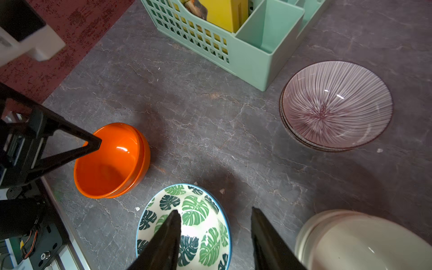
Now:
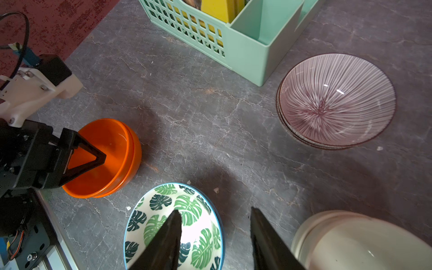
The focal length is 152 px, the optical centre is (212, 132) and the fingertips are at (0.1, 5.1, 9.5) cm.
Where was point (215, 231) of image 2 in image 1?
[222, 230]
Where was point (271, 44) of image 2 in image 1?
[274, 52]
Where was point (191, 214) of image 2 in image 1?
[199, 214]
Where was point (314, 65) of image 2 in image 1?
[315, 71]
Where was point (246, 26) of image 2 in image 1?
[250, 35]
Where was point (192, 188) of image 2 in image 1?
[200, 188]
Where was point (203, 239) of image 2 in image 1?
[211, 238]
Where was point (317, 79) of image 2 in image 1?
[318, 85]
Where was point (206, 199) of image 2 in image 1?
[214, 199]
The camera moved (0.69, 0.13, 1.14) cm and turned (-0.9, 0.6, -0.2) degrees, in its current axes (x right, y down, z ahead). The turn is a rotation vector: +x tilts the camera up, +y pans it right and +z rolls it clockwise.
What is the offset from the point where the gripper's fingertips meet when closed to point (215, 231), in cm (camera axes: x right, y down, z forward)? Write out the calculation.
Match in image 1: (222, 230)
Lens distortion: small
Without the rotation = (222, 230) rotated by (0.9, -0.6, 0.2) degrees = (220, 227)
Shift in x = 220 - 215 = 5 px, too small to triangulate
Depth: about 18.4 cm
Right of the camera: about 0.3 cm
Down from the camera: about 11.3 cm
From the fingertips = (right, down, depth) - fingertips = (0.3, 11.3, 18.4) - (0.1, 5.1, 9.5) = (0.2, 6.2, 8.9) cm
Between the fingers? no
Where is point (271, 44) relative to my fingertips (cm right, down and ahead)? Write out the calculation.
Match in image 1: (274, 52)
Lens distortion: small
Without the rotation = (274, 52) rotated by (0.9, -0.6, 0.2) degrees = (273, 49)
Shift in y = 49 - 44 = 5 px, too small to triangulate
Depth: about 18.9 cm
Right of the camera: about 7.4 cm
Down from the camera: about -10.2 cm
From the fingertips = (right, down, depth) - fingertips = (7.4, -10.2, 18.9) - (0.1, 5.1, 9.5) = (7.3, -15.3, 9.4) cm
Between the fingers? no
